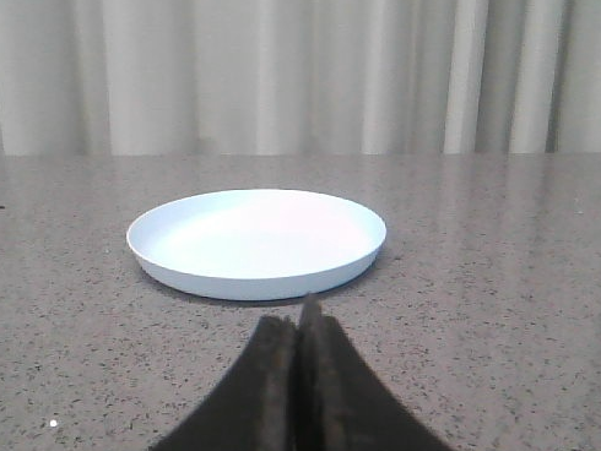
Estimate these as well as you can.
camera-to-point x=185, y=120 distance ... 742 millimeters.
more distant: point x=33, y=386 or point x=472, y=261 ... Point x=472, y=261.
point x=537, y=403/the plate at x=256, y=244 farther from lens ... The plate at x=256, y=244.
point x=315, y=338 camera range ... 109 millimeters.
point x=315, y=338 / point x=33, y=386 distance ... 227 millimeters.
